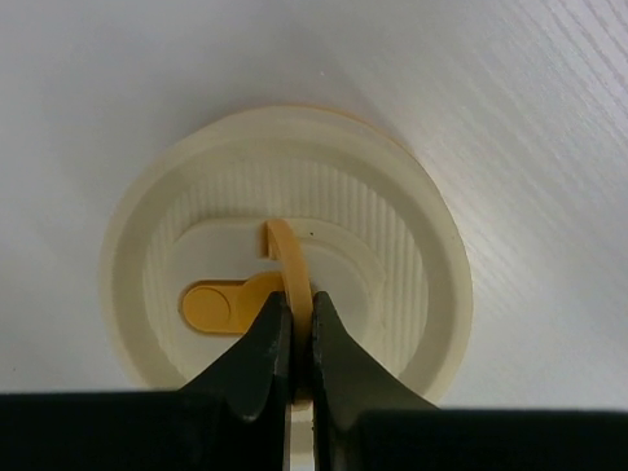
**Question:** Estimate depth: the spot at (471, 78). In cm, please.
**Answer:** 18.8

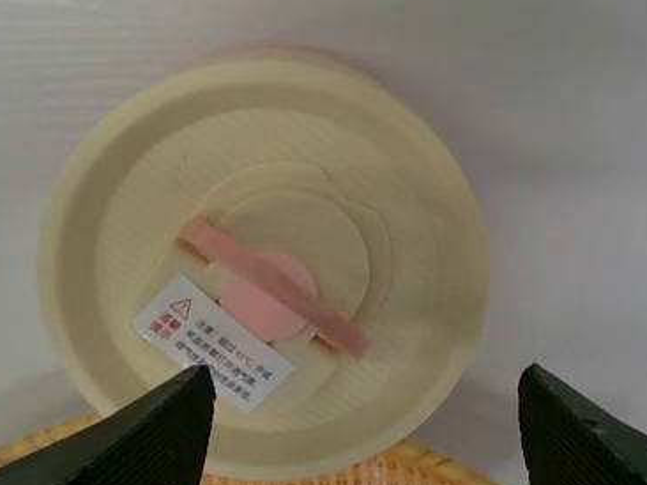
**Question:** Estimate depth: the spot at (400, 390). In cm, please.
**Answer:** 19.1

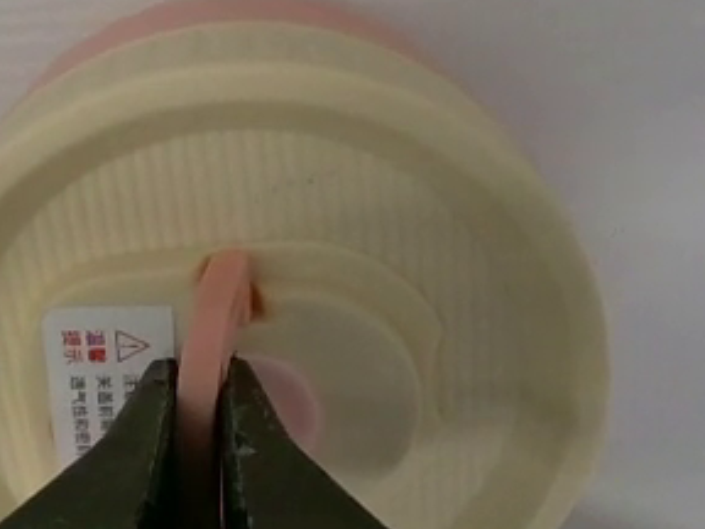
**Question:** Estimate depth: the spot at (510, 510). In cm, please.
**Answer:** 15.5

